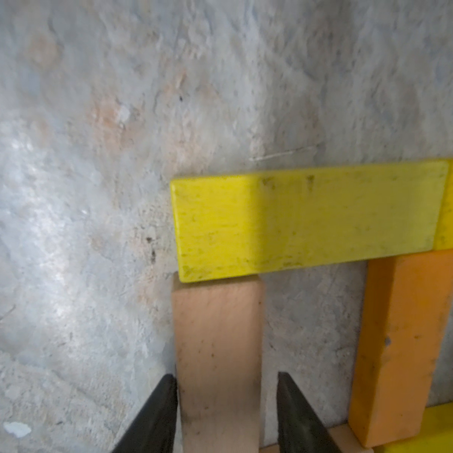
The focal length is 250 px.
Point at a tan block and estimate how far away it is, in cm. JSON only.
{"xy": [218, 333], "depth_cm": 7.9}
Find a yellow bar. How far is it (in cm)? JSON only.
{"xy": [302, 219], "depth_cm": 8.1}
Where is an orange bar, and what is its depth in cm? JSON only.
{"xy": [405, 345], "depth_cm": 10.4}
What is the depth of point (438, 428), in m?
0.125
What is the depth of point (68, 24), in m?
0.071
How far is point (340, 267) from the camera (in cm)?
10.8
